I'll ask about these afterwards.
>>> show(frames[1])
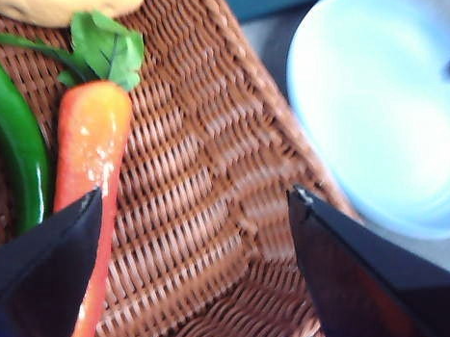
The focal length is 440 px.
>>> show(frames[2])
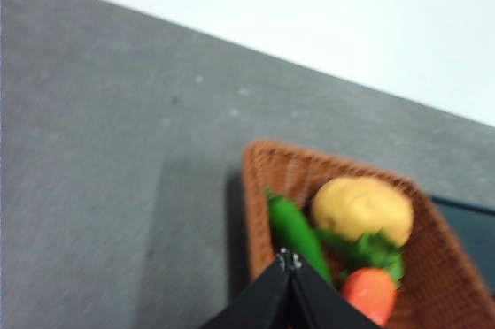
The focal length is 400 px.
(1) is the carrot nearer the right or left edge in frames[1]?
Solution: left
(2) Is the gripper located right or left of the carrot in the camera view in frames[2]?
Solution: left
